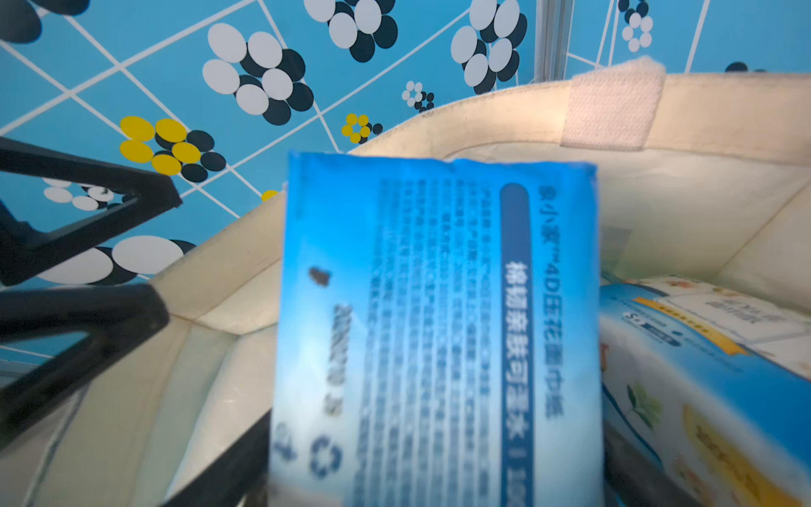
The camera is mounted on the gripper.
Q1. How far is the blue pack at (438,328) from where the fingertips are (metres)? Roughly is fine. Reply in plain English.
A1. Right now, the blue pack at (438,328) is 0.05 m from the gripper tips.

